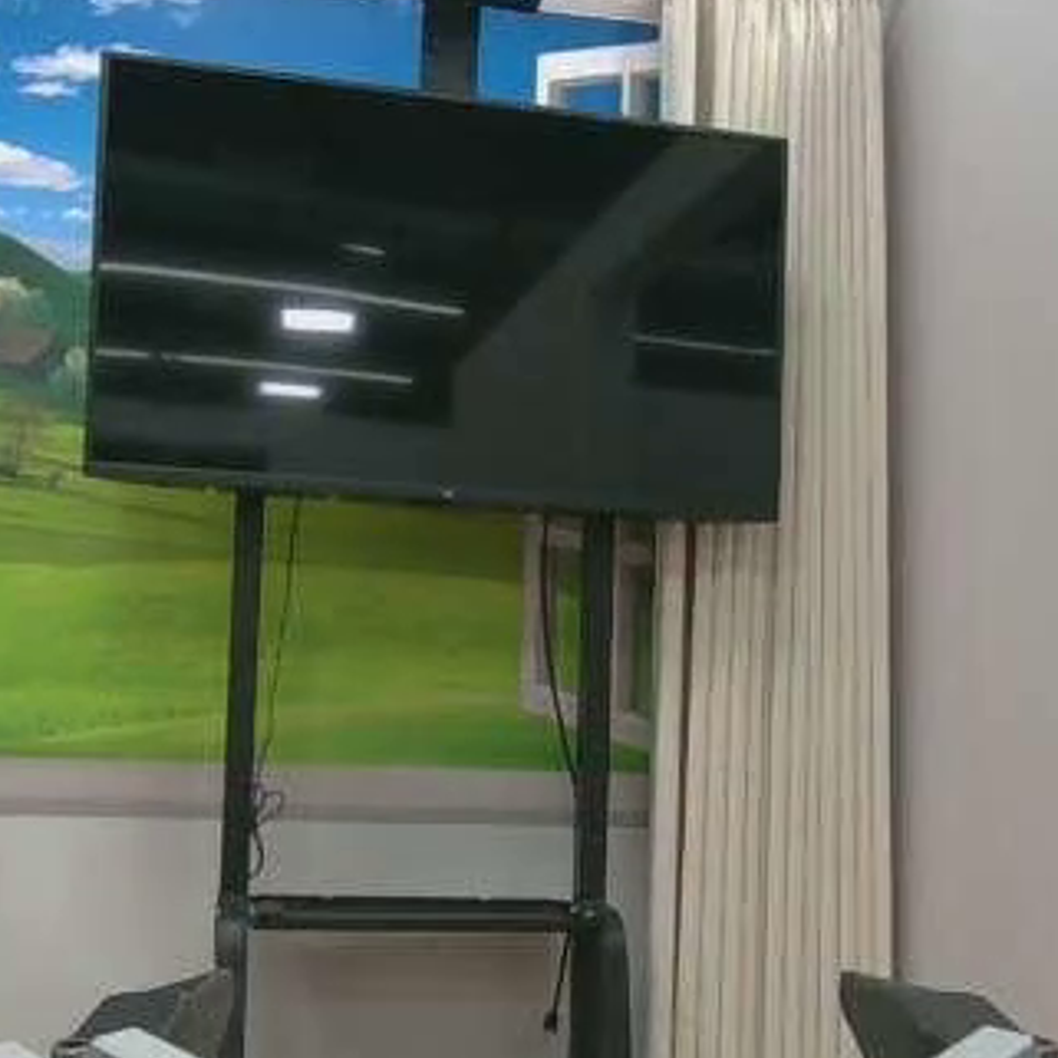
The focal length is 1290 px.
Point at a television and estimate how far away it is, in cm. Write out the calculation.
Pixel: (433, 291)
Endpoints: (93, 266), (783, 316)
Size in the image = sqrt((783 - 93)**2 + (316 - 266)**2) = 692 px
True size ~ 95.1 cm
Depth = focal length * true size / size in the image = 1290 * 95.1 / 692 = 177.3 cm
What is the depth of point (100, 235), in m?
1.665
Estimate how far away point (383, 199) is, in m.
1.736
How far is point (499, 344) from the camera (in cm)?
176.7
